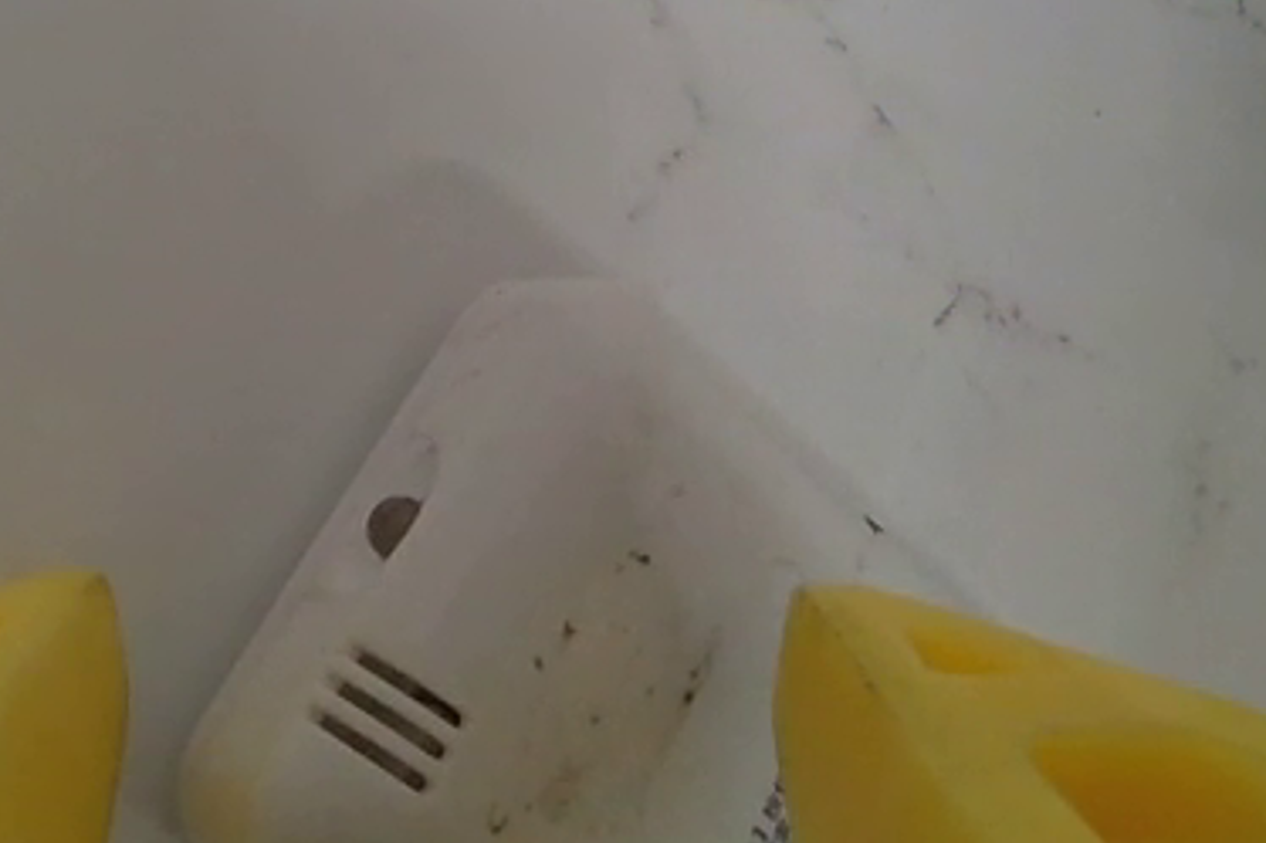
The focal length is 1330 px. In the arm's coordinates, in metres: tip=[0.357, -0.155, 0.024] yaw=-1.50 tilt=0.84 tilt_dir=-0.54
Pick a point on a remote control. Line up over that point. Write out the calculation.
Remote control: pixel (533, 563)
Spot straight below the gripper: (455, 647)
Error right in the image ≈ 0.003 m
Error up in the image ≈ 0.007 m
Image right, in the arm's axes = (cos(yaw), sin(yaw)) = (cos(-1.50), sin(-1.50)) = (0.071, -0.997)
Image up, in the arm's axes = (-sin(yaw), cos(yaw)) = (0.997, 0.071)
Move = error right × image right + error up × image up = 0.003 × (0.071, -0.997) + 0.007 × (0.997, 0.071) = (0.007, -0.002) m
Target = tip + move = (0.357, -0.155) + (0.007, -0.002) = (0.364, -0.157) m
Distance to move = √(0.007² + (-0.002)²) = 0.007 m
Already lined up (within 0.02 m)? 0.007 < 0.02, so yes
